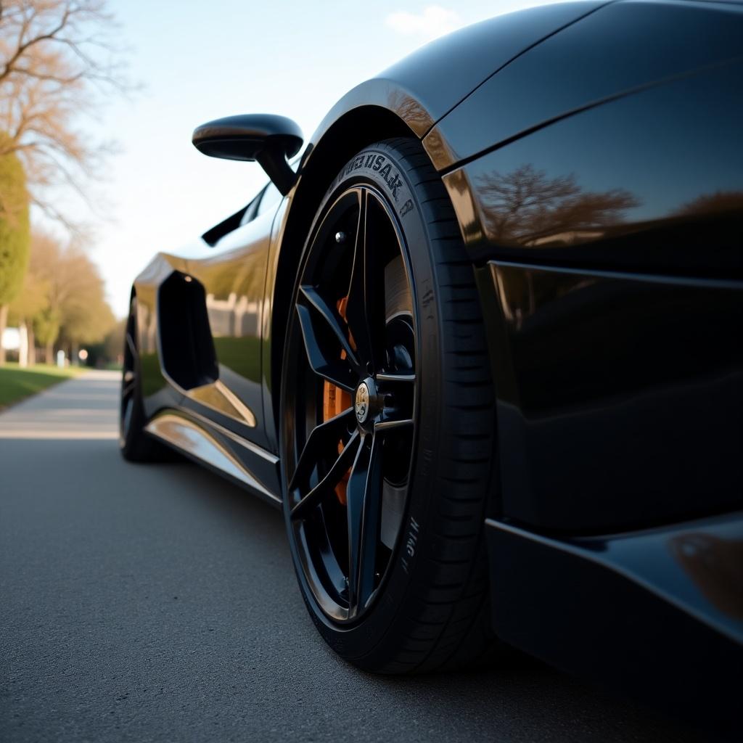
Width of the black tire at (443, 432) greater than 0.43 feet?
yep
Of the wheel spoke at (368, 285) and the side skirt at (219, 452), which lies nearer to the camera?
wheel spoke
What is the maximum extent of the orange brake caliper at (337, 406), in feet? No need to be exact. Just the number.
1
